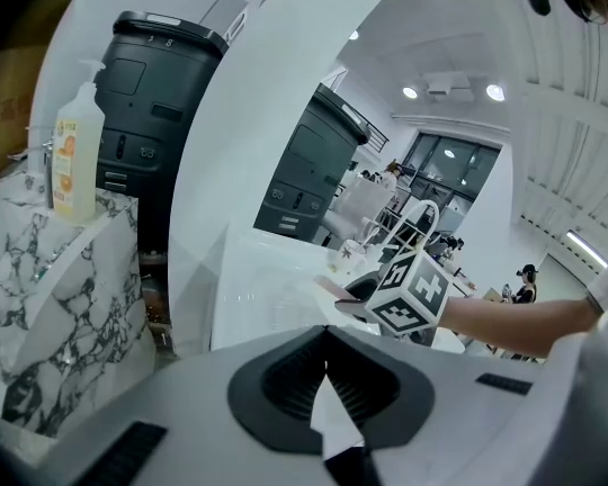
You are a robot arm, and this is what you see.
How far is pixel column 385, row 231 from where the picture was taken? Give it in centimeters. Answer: 306.4cm
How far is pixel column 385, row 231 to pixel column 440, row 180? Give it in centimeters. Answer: 392.9cm
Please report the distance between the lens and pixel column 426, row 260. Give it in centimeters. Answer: 16.9cm
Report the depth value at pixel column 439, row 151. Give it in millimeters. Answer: 4649mm
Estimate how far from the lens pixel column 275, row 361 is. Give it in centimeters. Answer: 6.6cm
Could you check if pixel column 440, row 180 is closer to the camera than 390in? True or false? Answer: true
